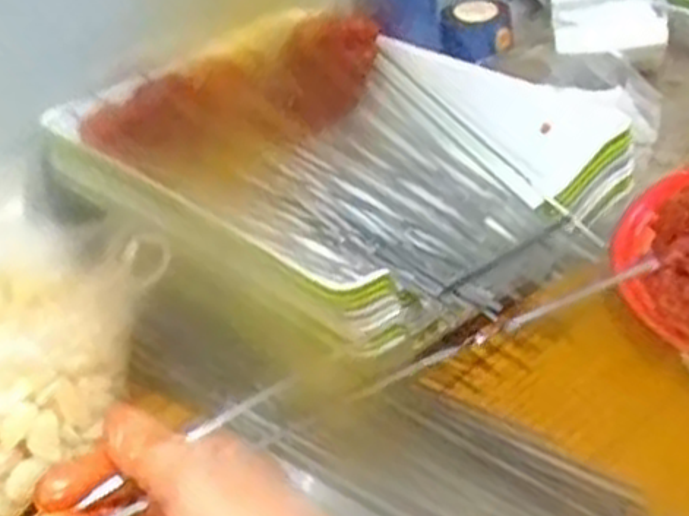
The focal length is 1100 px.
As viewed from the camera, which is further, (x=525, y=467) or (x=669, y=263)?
(x=669, y=263)

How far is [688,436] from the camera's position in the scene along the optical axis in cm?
69.5

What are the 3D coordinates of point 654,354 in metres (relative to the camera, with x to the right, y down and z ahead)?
(0.198, 0.061, 0.688)

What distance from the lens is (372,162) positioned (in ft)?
2.672

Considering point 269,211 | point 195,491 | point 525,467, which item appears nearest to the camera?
point 195,491

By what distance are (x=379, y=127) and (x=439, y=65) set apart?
0.086m

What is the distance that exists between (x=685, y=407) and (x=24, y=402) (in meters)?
0.403

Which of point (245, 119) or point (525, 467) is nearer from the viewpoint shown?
point (525, 467)

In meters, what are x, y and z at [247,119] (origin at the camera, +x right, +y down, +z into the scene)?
(-0.072, -0.104, 0.828)

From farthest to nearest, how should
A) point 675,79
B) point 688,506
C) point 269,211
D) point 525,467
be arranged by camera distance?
1. point 675,79
2. point 269,211
3. point 688,506
4. point 525,467

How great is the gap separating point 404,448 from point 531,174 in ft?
0.764

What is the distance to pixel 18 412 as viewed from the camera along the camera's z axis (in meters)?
0.627

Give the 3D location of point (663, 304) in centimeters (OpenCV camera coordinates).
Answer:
(20.9, 3.1, 70.9)

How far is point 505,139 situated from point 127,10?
1.241ft

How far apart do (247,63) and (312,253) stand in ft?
0.564

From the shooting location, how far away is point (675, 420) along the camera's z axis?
0.697 m

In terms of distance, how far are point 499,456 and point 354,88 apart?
0.346 metres

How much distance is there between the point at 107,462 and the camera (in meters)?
0.405

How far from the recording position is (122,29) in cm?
99.0

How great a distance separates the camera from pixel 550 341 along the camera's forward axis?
750 millimetres

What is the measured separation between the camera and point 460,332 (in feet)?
2.216

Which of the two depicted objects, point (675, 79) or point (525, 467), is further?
point (675, 79)

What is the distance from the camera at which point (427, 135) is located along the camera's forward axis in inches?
32.43
